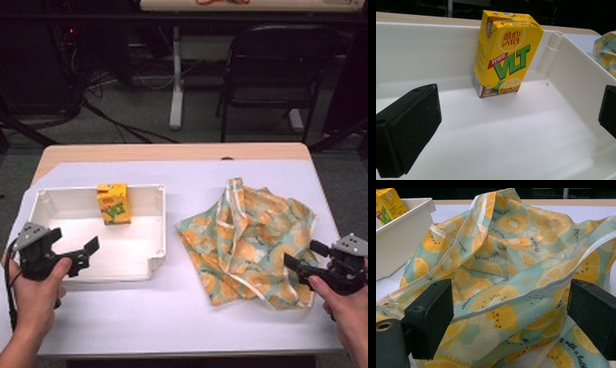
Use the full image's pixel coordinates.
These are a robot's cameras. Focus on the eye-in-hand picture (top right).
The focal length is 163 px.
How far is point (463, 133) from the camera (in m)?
0.191
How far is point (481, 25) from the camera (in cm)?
19.1
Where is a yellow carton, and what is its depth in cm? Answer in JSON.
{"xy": [506, 52], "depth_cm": 19.1}
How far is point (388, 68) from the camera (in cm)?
19.7
